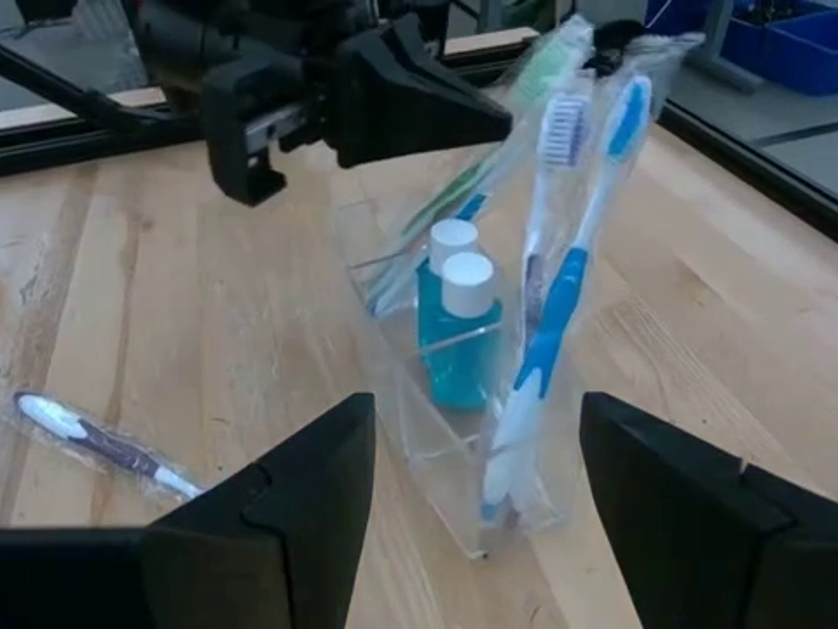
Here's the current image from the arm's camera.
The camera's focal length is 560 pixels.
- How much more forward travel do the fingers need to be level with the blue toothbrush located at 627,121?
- 4.7 in
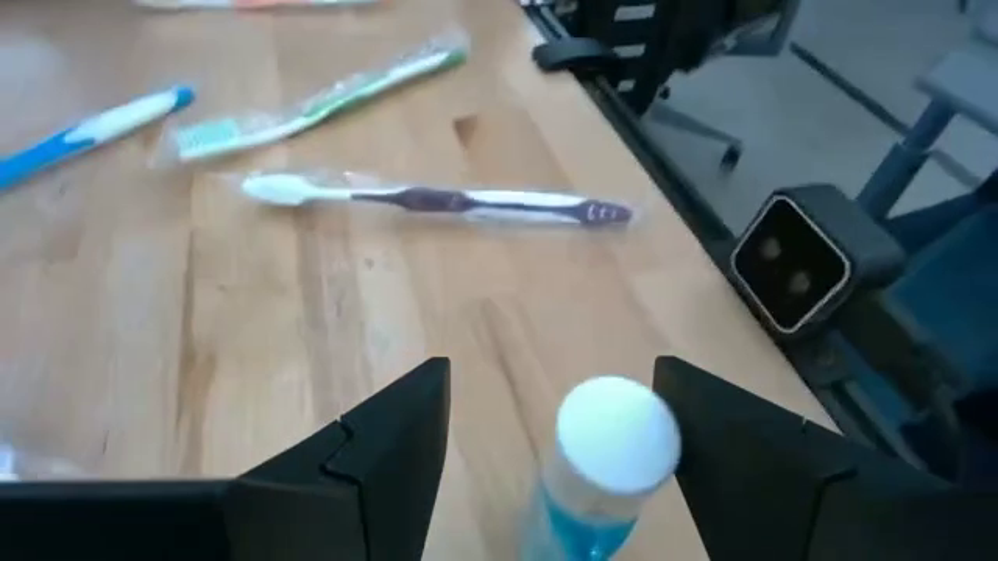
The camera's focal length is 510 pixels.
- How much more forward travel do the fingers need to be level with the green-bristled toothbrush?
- 6.9 in
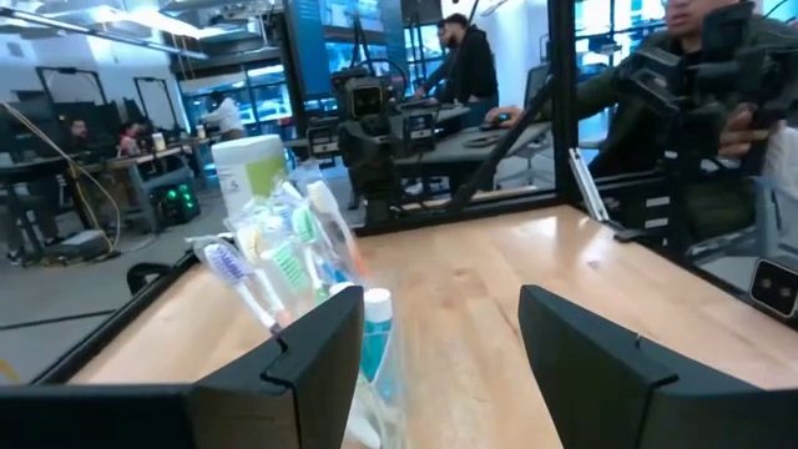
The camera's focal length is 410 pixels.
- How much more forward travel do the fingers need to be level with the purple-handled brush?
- 5.1 in
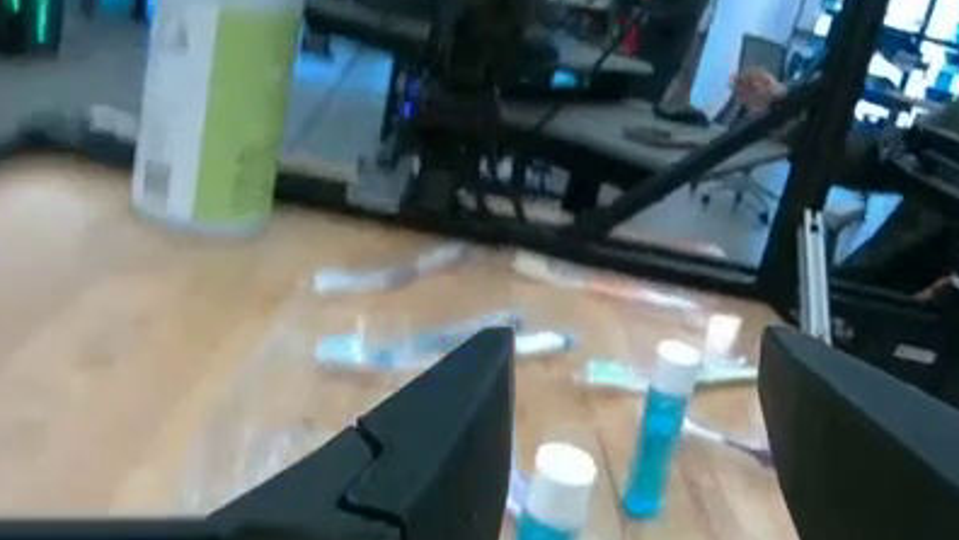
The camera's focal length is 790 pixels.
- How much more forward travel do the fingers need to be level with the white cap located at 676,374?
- 9.9 in
